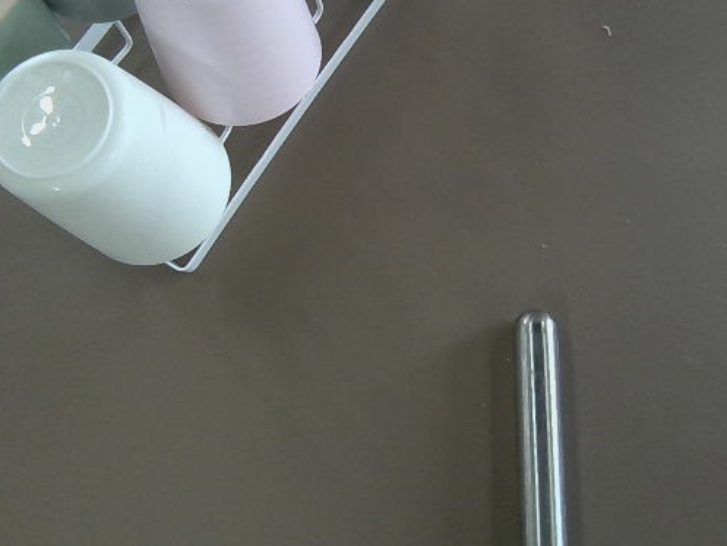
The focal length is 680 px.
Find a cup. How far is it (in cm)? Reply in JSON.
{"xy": [84, 141], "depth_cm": 23.6}
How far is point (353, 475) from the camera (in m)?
0.378
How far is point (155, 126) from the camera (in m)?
0.256
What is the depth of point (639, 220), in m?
0.401
